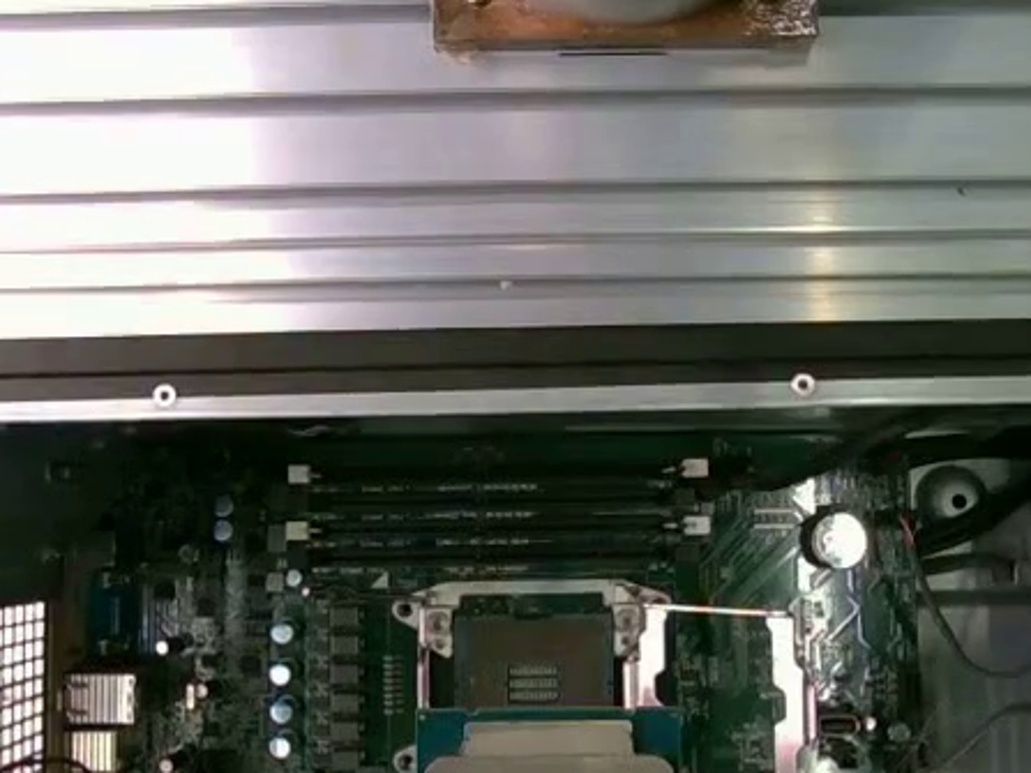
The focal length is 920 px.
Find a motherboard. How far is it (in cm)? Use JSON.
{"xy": [307, 594], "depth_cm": 34.0}
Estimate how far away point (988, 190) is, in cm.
37.1
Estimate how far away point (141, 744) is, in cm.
33.1
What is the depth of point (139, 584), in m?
0.342
